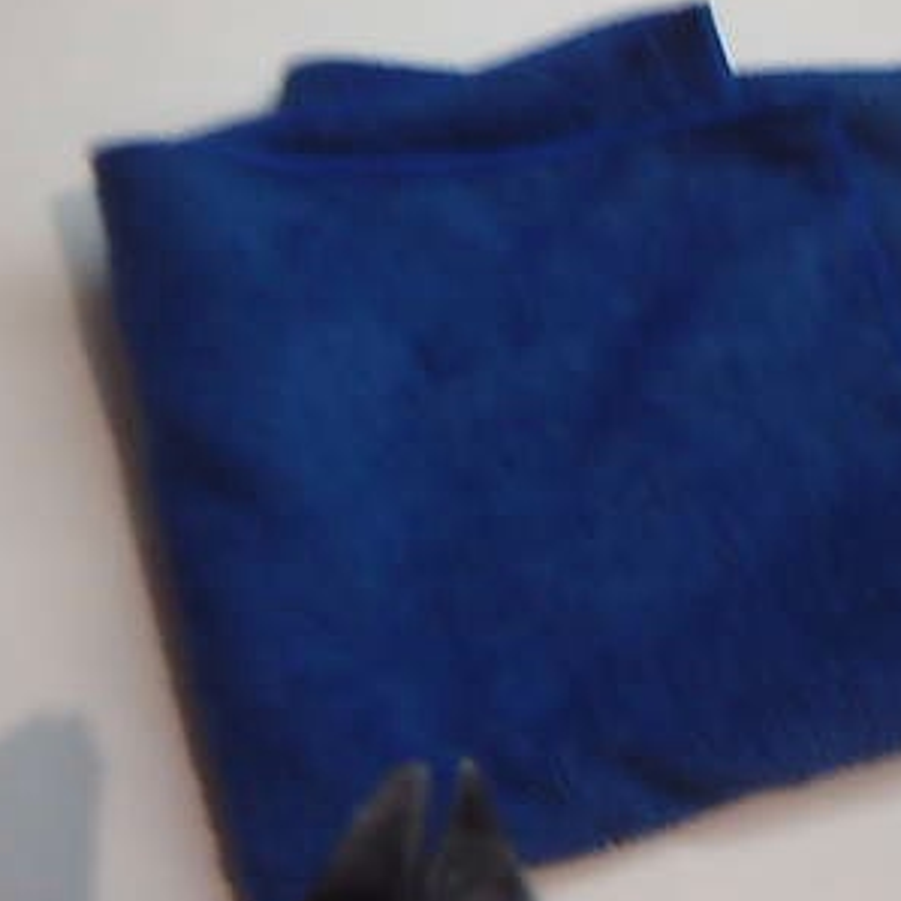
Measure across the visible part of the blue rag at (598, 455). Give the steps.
True size ≈ 14.6 cm
Endpoints: (501, 65), (688, 810)
Apparent size = √((688 − 501)² + (810 − 65)²) = 768 px
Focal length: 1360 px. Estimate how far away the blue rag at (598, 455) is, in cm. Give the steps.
Distance from the camera = focal length × true size ÷ apparent size = 1360 × 14.6 ÷ 768 = 25.9 cm
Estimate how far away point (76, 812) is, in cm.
22.0
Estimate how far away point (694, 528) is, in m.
0.253
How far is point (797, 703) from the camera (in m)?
0.237
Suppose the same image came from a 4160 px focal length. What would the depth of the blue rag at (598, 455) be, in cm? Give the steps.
Distance from the camera = focal length × true size ÷ apparent size = 4160 × 14.6 ÷ 768 = 79.1 cm
